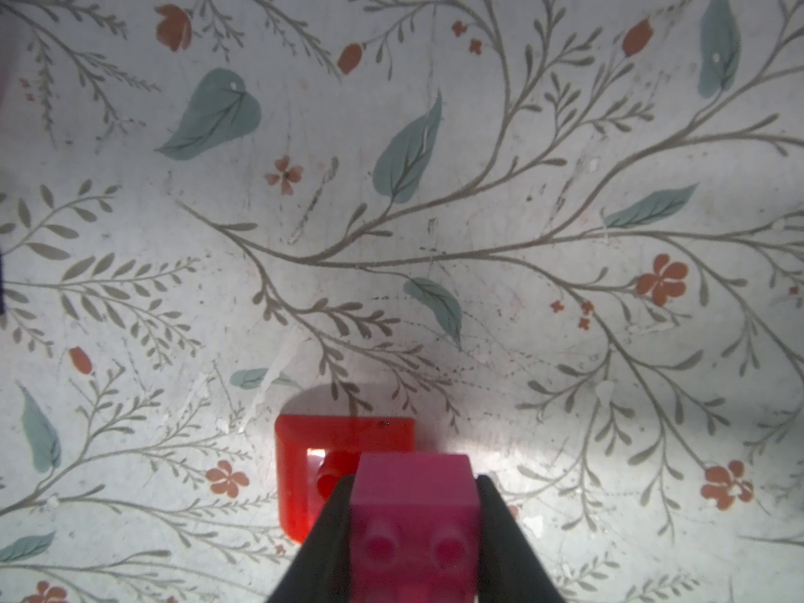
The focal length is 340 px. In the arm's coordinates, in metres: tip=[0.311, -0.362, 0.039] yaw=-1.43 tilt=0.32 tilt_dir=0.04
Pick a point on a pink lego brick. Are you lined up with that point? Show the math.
Pink lego brick: pixel (415, 521)
Going straight down, the gripper lands at: (411, 490)
Gap right in the picture ≈ 0.001 m
Gap up in the picture ≈ 0.006 m (measured parallel to the ground, though from here the point appears below the landing spot)
Picture right, in the arm's axes = (cos(yaw), sin(yaw)) = (cos(-1.43), sin(-1.43)) = (0.140, -0.990)
Picture up, in the arm's axes = (-sin(yaw), cos(yaw)) = (0.990, 0.140)
Move = gap right * picture right + gap up * picture up = 0.001 * (0.140, -0.990) + 0.006 * (0.990, 0.140) = (0.006, 0.000) m
New position = tip + move = (0.311, -0.362) + (0.006, 0.000) = (0.317, -0.362) m
Length of the move = sqrt(0.006^2 + 0.000^2) = 0.006 m
Lined up (within 0.02 m)? 0.006 < 0.02, so yes
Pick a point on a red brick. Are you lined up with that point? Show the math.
Red brick: pixel (304, 470)
Going straight down, the gripper lands at: (411, 490)
Gap right in the picture ≈ -0.034 m
Gap up in the picture ≈ -0.003 m
Picture right, in the arm's axes = (cos(yaw), sin(yaw)) = (cos(-1.43), sin(-1.43)) = (0.140, -0.990)
Picture up, in the arm's axes = (-sin(yaw), cos(yaw)) = (0.990, 0.140)
Move = gap right * picture right + gap up * picture up = -0.034 * (0.140, -0.990) + (-0.003) * (0.990, 0.140) = (-0.008, 0.033) m
New position = tip + move = (0.311, -0.362) + (-0.008, 0.033) = (0.303, -0.329) m
Length of the move = sqrt((-0.008)^2 + 0.033^2) = 0.034 m
Lined up (within 0.02 m)? 0.034 >= 0.02, so no
